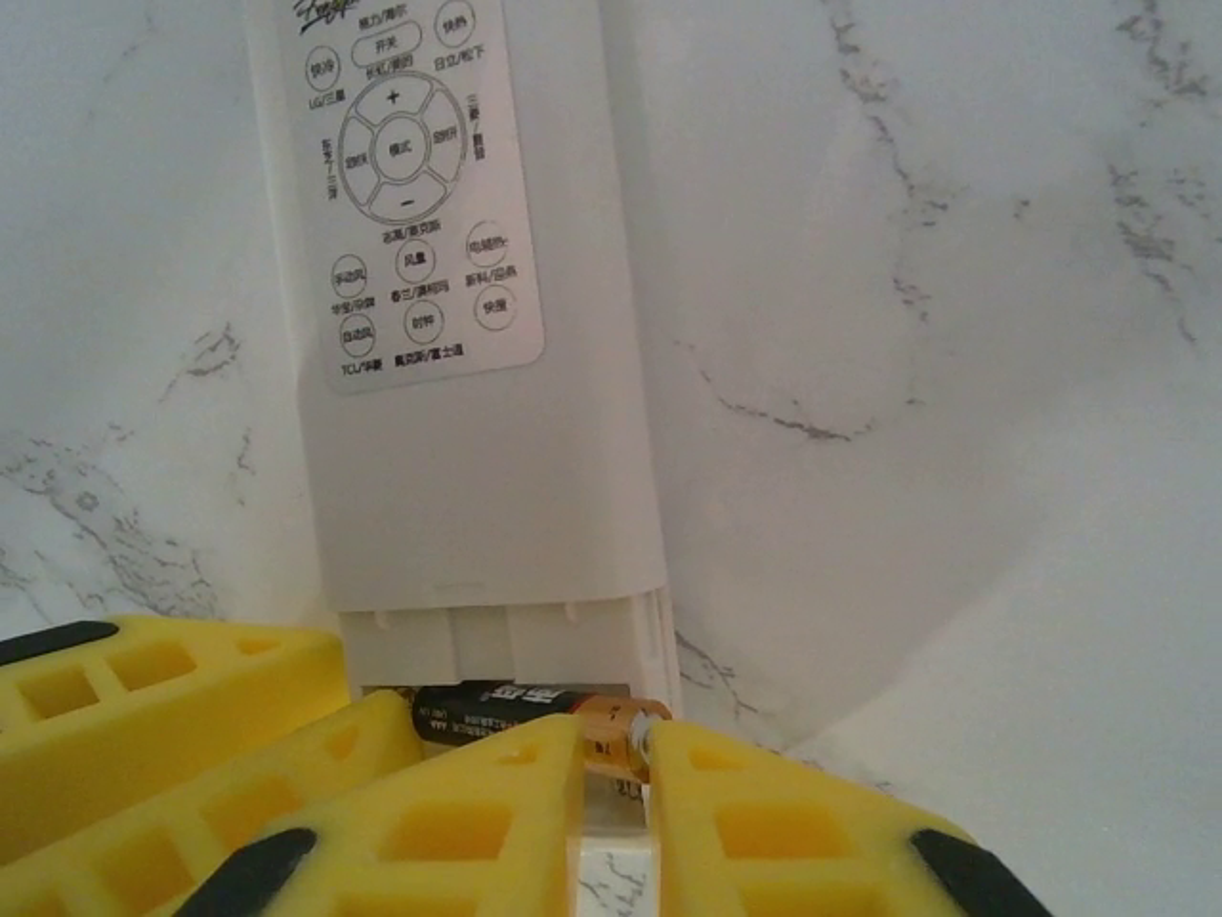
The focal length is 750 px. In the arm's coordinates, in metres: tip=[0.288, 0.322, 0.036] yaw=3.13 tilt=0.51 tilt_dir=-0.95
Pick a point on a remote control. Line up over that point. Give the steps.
Remote control: pixel (459, 478)
Spot straight below the gripper: (625, 742)
Error right in the image ~ -0.025 m
Error up in the image ~ 0.034 m
Image right, in the arm's axes = (cos(yaw), sin(yaw)) = (cos(3.13), sin(3.13)) = (-1.000, 0.012)
Image up, in the arm's axes = (-sin(yaw), cos(yaw)) = (-0.012, -1.000)
Move = error right * image right + error up * image up = -0.025 * (-1.000, 0.012) + 0.034 * (-0.012, -1.000) = (0.025, -0.034) m
New position = tip + move = (0.288, 0.322) + (0.025, -0.034) = (0.313, 0.288) m
Distance to move = sqrt(0.025**2 + (-0.034)**2) = 0.042 m
Lined up already (within 0.02 m)? 0.042 >= 0.02, so no
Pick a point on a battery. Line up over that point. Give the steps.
Battery: pixel (514, 705)
Spot straight below the gripper: (625, 742)
Error right in the image ~ -0.018 m
Error up in the image ~ 0.002 m
Image right, in the arm's axes = (cos(yaw), sin(yaw)) = (cos(3.13), sin(3.13)) = (-1.000, 0.012)
Image up, in the arm's axes = (-sin(yaw), cos(yaw)) = (-0.012, -1.000)
Move = error right * image right + error up * image up = -0.018 * (-1.000, 0.012) + 0.002 * (-0.012, -1.000) = (0.018, -0.002) m
New position = tip + move = (0.288, 0.322) + (0.018, -0.002) = (0.306, 0.320) m
Distance to move = sqrt(0.018**2 + (-0.002)**2) = 0.018 m
Lined up already (within 0.02 m)? 0.018 < 0.02, so yes
